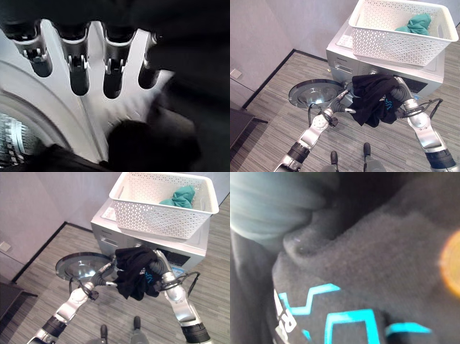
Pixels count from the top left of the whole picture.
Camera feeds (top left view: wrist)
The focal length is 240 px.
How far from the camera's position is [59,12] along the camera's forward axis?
0.08 meters

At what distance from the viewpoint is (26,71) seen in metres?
0.35

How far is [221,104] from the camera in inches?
2.50

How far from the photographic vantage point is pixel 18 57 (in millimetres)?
346

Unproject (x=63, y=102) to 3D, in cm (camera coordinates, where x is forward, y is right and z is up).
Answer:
(34.1, -7.3, -2.4)

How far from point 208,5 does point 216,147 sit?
4.2cm

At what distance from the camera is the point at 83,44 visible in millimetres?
153

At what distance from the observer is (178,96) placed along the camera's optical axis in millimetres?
73

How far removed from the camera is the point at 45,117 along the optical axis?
0.35 m

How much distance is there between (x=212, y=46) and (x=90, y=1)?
0.04 metres

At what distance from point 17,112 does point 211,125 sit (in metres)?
0.34

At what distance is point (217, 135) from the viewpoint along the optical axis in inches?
2.75

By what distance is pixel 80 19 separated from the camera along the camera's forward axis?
8.6cm

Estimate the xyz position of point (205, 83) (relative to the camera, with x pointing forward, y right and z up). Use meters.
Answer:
(0.063, 0.023, 0.000)

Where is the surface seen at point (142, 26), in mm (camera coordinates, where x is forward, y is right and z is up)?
(73, 8, 16)

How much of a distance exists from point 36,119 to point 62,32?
0.815 feet
